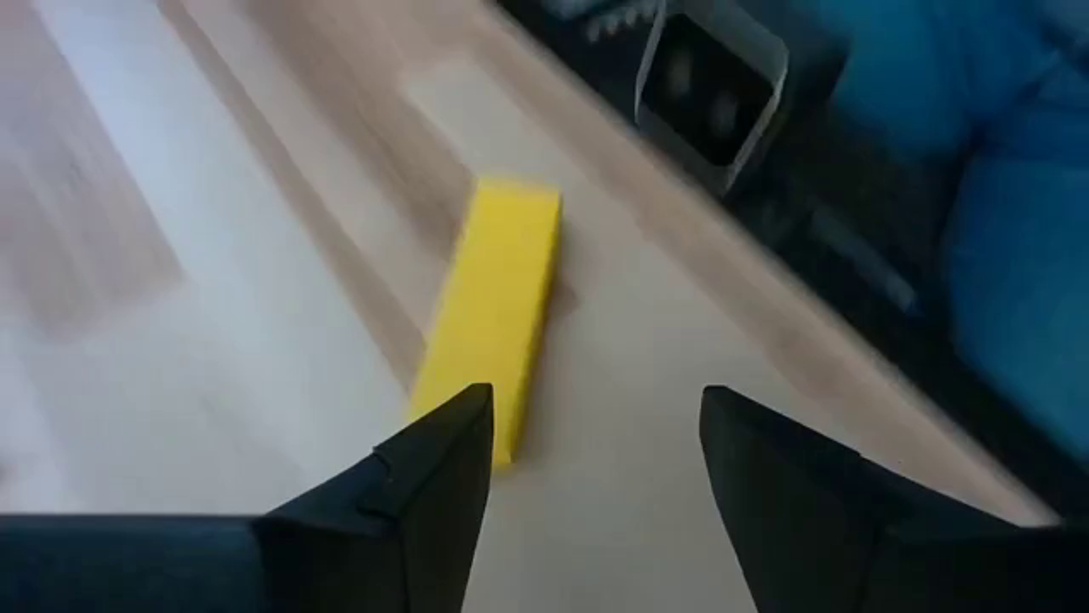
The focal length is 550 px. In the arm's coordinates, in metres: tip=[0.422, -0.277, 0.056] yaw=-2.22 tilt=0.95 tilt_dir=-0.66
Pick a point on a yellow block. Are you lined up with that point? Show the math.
Yellow block: pixel (490, 315)
Going straight down, the gripper lands at: (590, 467)
Offset right in the image ≈ -0.025 m
Offset up in the image ≈ 0.033 m
Image right, in the arm's axes = (cos(yaw), sin(yaw)) = (cos(-2.22), sin(-2.22)) = (-0.605, -0.797)
Image up, in the arm's axes = (-sin(yaw), cos(yaw)) = (0.797, -0.605)
Move = offset right * image right + offset up * image up = -0.025 * (-0.605, -0.797) + 0.033 * (0.797, -0.605) = (0.041, 0.000) m
New position = tip + move = (0.422, -0.277) + (0.041, 0.000) = (0.463, -0.277) m
Length of the move = sqrt(0.041^2 + 0.000^2) = 0.041 m
Lined up (within 0.02 m)? 0.041 >= 0.02, so no
